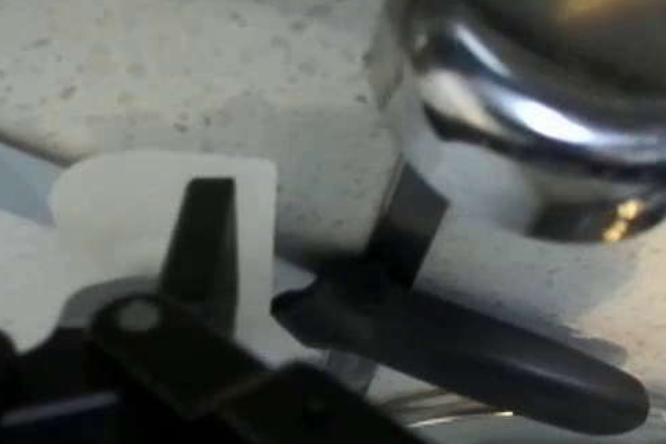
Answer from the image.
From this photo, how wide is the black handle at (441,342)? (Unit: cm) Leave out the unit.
2
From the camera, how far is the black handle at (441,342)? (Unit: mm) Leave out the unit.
282
